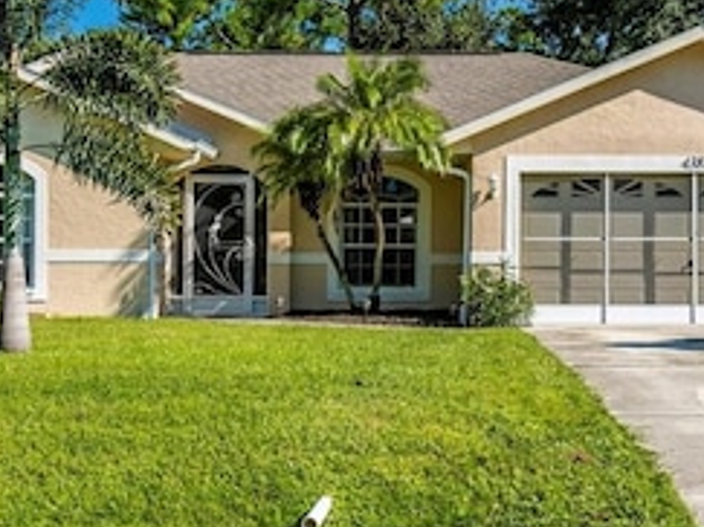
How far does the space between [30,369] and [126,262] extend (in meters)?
6.11

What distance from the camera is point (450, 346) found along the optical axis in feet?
39.0

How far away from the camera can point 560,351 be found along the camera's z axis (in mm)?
12117

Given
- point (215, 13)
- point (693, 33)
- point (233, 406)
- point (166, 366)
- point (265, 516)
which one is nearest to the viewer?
point (265, 516)

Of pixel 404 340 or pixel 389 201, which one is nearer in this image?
pixel 404 340

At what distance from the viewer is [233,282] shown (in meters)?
16.8

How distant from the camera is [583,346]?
12754mm

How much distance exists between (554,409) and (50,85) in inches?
243

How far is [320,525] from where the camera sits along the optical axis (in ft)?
21.0

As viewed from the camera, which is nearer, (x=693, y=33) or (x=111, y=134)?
(x=111, y=134)

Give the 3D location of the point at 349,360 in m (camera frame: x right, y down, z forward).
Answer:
(-0.02, 0.99, 10.35)

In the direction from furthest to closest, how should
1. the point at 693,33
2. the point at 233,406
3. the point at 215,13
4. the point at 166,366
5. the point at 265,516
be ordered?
the point at 215,13 → the point at 693,33 → the point at 166,366 → the point at 233,406 → the point at 265,516

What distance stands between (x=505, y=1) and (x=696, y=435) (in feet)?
101

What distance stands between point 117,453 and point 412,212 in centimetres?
1059

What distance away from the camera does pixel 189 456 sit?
7.35 m

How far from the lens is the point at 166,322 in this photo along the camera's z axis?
1422 centimetres

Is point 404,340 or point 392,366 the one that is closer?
point 392,366

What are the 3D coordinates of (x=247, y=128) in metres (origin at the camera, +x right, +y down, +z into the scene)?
(-1.65, -2.16, 16.22)

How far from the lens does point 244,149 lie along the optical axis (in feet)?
54.0

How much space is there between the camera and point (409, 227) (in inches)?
685

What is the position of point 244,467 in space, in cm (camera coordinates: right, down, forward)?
(-74, 143, 712)

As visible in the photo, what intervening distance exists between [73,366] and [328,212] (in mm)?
6595

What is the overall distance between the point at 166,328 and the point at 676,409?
23.0 feet
